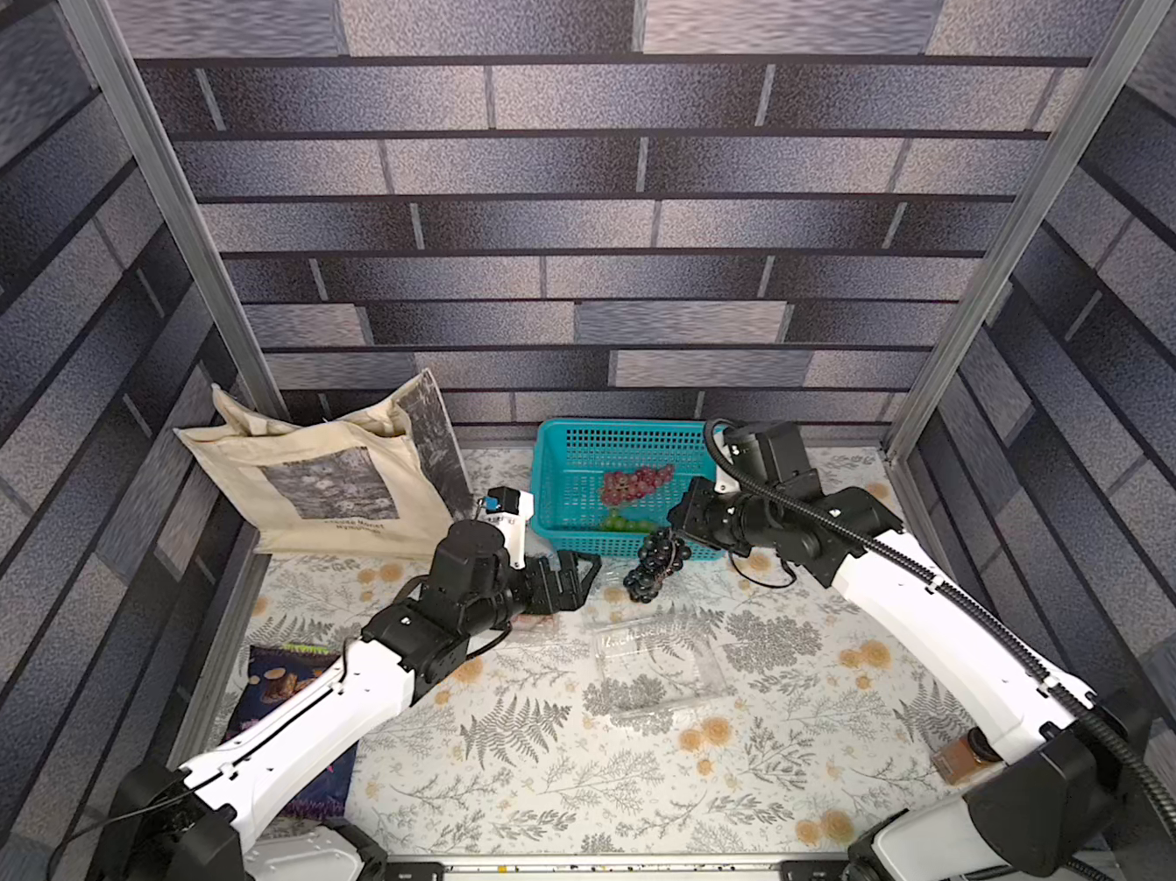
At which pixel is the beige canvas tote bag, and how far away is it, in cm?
(389, 478), 94.9 cm
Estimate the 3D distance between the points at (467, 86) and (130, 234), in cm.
47.3
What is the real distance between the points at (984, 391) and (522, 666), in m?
0.86
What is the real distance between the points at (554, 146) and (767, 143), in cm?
29.0
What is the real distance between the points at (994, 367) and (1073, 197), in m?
0.25
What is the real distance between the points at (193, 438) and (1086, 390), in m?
1.19
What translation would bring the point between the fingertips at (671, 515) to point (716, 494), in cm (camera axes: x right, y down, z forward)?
3.4, -2.5, -9.4
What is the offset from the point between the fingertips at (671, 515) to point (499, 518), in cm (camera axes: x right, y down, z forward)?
-20.8, 0.2, -9.1
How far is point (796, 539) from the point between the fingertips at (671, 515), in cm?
26.1
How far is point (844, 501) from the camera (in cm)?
55.8
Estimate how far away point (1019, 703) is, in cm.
43.8
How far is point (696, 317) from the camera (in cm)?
107.0
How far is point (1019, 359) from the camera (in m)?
0.94
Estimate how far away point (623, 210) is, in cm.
93.2
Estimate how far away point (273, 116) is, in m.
0.82
